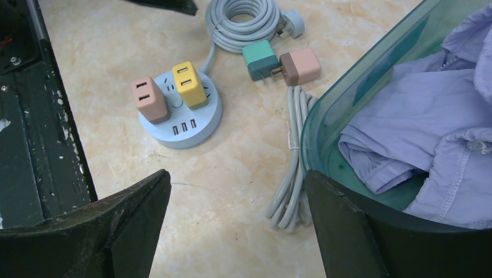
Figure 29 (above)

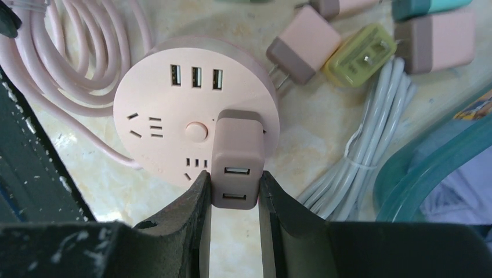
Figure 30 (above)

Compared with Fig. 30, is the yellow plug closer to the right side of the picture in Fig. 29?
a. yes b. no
b
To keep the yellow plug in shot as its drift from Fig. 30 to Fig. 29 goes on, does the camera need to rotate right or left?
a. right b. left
b
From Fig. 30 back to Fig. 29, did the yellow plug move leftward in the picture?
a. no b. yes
b
